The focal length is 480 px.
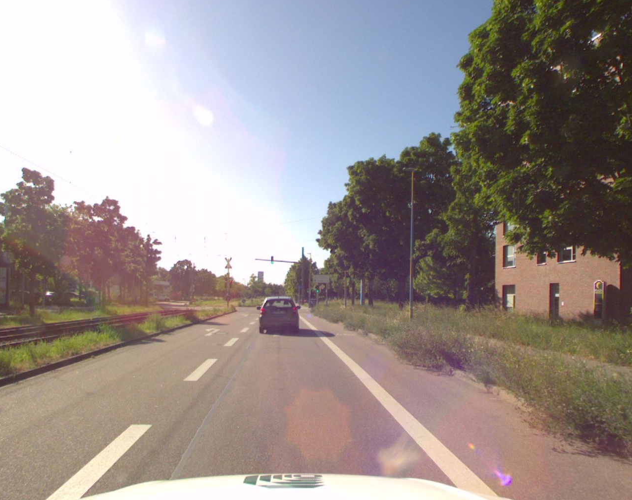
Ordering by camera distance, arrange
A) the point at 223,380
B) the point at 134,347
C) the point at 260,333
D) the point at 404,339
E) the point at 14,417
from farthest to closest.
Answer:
the point at 260,333 → the point at 134,347 → the point at 404,339 → the point at 223,380 → the point at 14,417

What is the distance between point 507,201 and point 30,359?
11359 millimetres

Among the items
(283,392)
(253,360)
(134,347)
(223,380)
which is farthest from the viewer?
(134,347)

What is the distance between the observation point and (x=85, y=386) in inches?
303

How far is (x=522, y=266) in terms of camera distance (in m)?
45.2

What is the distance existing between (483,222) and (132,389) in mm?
19838

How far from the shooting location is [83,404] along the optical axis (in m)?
6.28

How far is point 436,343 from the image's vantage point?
9791 mm

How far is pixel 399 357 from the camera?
37.9 ft

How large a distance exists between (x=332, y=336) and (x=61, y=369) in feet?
34.2

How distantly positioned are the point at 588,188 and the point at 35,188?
26.2 m

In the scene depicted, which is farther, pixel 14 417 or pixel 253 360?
pixel 253 360

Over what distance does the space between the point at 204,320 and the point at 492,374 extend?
80.0 ft

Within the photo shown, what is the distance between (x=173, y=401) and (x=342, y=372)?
3.70 m

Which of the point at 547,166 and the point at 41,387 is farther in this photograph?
the point at 547,166

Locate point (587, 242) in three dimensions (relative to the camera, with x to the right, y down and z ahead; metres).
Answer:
(6.10, -0.13, 11.55)

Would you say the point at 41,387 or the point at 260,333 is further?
the point at 260,333

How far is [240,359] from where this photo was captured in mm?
11439

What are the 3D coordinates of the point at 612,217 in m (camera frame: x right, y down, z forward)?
(7.38, -0.76, 12.87)

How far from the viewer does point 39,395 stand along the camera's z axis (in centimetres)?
681

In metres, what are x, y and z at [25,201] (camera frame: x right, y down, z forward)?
(-17.04, -2.78, 26.97)

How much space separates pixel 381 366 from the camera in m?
10.1

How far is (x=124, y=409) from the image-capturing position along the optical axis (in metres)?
6.06
